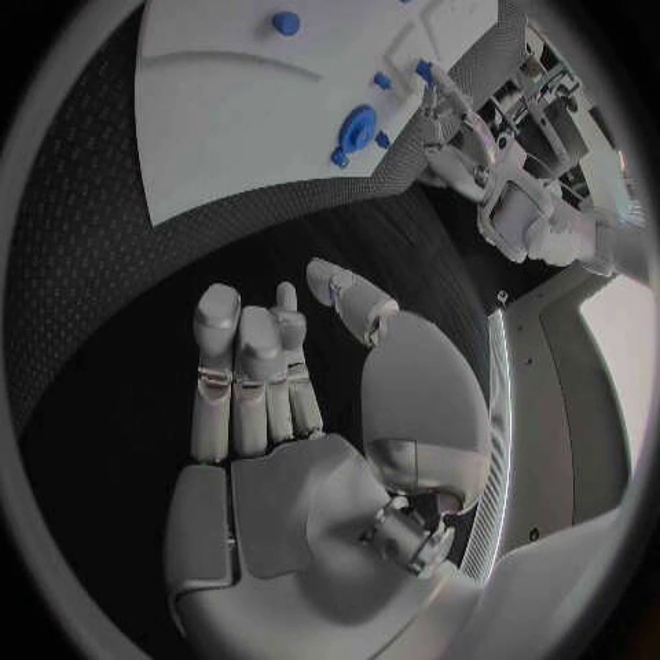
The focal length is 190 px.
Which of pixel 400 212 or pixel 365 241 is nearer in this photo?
pixel 365 241

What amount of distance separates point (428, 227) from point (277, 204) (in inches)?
86.29

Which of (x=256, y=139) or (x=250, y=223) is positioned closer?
(x=256, y=139)

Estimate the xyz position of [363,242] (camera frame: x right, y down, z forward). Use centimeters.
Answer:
(25.3, -45.2, 113.0)

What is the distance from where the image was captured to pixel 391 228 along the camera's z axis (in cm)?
136.1

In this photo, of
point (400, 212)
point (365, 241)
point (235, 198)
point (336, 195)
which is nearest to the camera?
point (235, 198)

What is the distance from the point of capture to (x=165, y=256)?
0.483ft

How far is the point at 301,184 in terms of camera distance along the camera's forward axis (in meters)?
0.235

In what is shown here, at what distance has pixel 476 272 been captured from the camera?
2335 mm

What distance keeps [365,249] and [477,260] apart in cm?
252.3

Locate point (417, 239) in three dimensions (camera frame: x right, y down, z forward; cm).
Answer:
(89.3, -69.5, 157.4)

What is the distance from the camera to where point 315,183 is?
0.837 feet

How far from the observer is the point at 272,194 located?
0.688 feet

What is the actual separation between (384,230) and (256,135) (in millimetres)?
1368

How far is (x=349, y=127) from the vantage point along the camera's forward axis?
17.2cm

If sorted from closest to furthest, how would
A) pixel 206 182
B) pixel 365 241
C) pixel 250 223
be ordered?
pixel 206 182 < pixel 250 223 < pixel 365 241

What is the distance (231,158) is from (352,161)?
216mm

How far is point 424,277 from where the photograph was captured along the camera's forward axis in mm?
1466

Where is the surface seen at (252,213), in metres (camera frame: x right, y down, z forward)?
(-0.093, -0.120, 0.211)

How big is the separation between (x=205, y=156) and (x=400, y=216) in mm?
1777

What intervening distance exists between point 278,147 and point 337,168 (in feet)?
0.440

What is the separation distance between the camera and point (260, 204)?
0.208 metres

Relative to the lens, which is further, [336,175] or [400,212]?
[400,212]
